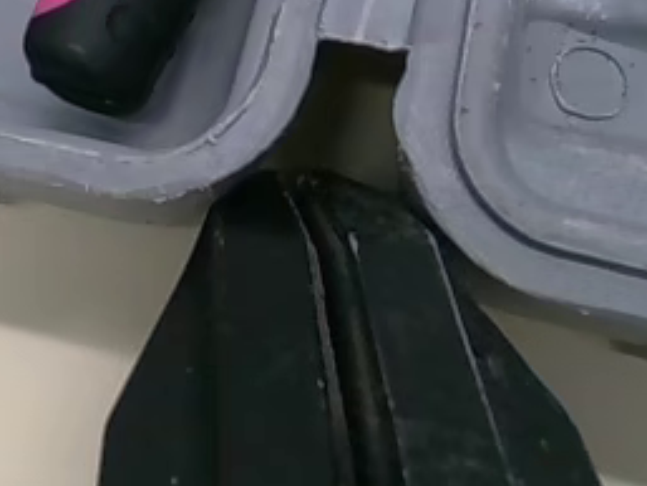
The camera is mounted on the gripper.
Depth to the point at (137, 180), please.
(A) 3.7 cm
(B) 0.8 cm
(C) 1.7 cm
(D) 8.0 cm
(D) 8.0 cm
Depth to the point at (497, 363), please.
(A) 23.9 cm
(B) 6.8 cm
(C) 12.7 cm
(B) 6.8 cm
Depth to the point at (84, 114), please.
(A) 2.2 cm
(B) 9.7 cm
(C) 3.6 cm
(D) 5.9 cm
(B) 9.7 cm
